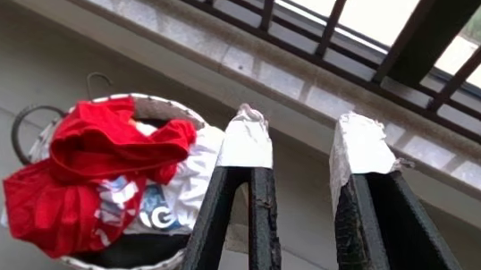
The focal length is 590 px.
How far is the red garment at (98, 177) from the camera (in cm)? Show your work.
Actual size ≈ 19.6 cm
Endpoints: (54, 134), (135, 212)
Size in the image = √((135 − 54)² + (212 − 134)²) = 112 px
Distance = focal length × actual size / size in the image = 590 × 19.6 / 112 = 103.2 cm
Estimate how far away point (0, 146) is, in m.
1.44
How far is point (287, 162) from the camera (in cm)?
144.6
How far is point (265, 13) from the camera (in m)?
1.18
